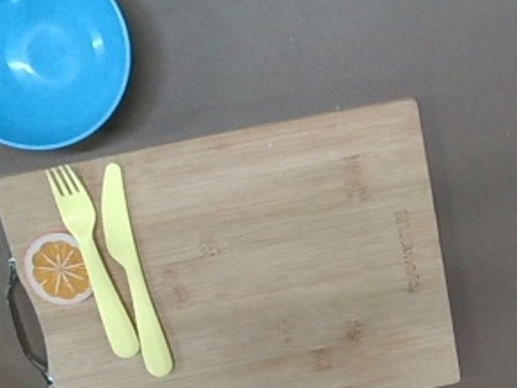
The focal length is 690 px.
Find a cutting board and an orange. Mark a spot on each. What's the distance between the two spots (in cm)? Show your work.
Cutting board: at (290, 248), depth ~ 54.1 cm
Orange: at (52, 260), depth ~ 53.0 cm
Gap in the image plane ~ 18.3 cm
Depth gap = 54.1 - 53.0 = 1.1 cm
Straight-line distance = sqrt(gap in the image plane**2 + depth gap**2) = sqrt(18.3**2 + 1.1**2) = 18.3 cm
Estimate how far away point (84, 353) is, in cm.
55.1
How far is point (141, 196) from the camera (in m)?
0.526
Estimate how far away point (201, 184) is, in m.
0.526
